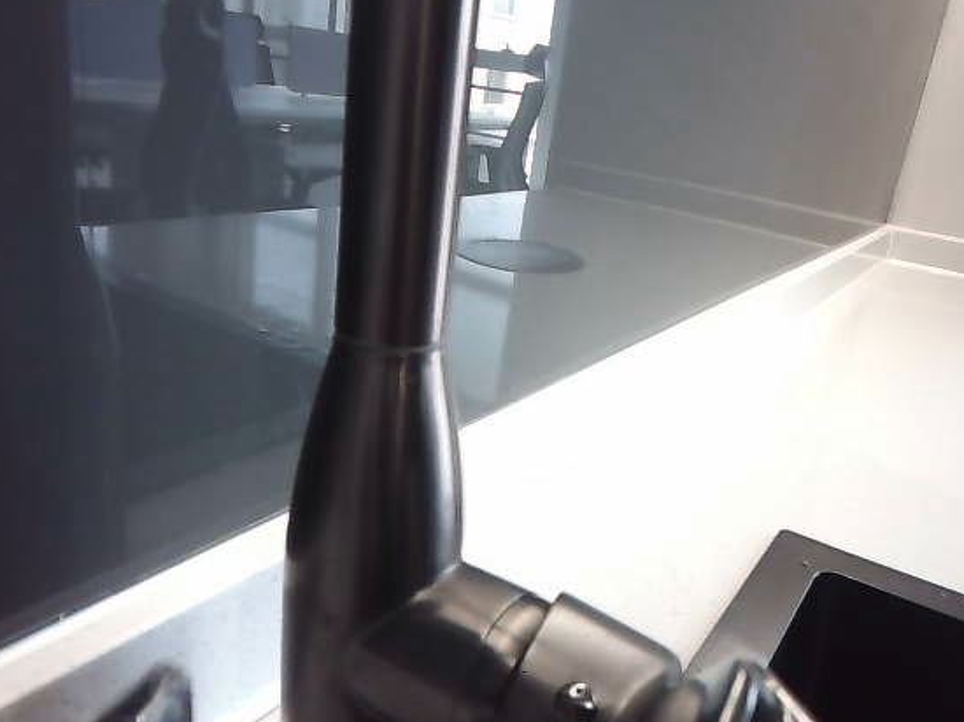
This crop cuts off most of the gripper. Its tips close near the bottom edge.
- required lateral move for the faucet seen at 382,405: left
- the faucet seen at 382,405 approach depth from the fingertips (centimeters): 7.6
